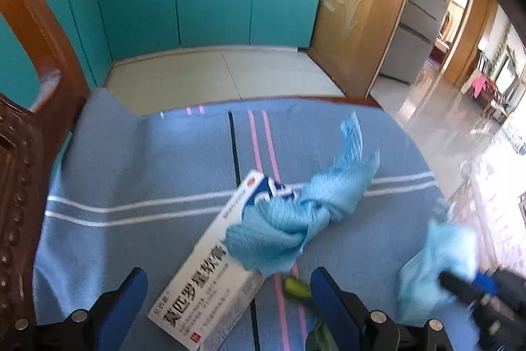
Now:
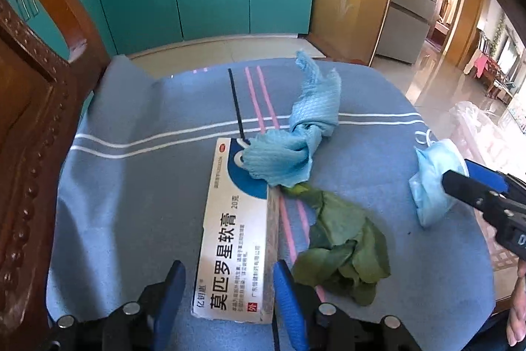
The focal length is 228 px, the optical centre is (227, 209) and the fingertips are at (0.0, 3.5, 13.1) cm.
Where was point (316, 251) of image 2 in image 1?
out of view
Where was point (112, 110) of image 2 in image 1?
[90, 163]
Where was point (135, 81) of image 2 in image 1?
[117, 124]
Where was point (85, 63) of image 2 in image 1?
[55, 106]
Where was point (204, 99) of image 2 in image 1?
[198, 154]
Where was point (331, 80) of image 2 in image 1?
[369, 164]
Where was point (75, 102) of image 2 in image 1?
[42, 166]
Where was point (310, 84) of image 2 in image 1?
[344, 159]
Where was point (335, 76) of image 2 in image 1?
[374, 161]
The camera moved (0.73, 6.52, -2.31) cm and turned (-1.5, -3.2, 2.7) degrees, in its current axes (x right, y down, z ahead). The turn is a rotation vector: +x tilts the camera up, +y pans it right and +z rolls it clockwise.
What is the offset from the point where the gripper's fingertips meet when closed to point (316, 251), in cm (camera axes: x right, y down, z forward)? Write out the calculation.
Same point in image 1: out of view, so can't triangulate
Depth ≈ 13.6 cm
Right of the camera ≈ 5.6 cm
Down from the camera ≈ 2.7 cm
From the fingertips = (right, down, depth) − fingertips = (5.6, 2.7, 13.6) − (0.0, 3.5, 13.1) = (5.6, -0.8, 0.5) cm
Between the fingers? no
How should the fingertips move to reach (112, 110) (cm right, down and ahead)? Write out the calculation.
Same point in image 1: (90, 163)
Lens distortion: too large to triangulate
Depth ≈ 20.1 cm
Right of the camera ≈ -12.1 cm
Down from the camera ≈ -10.4 cm
From the fingertips = (right, down, depth) − fingertips = (-12.1, -10.4, 20.1) − (0.0, 3.5, 13.1) = (-12.1, -13.9, 7.0) cm
Between the fingers? no
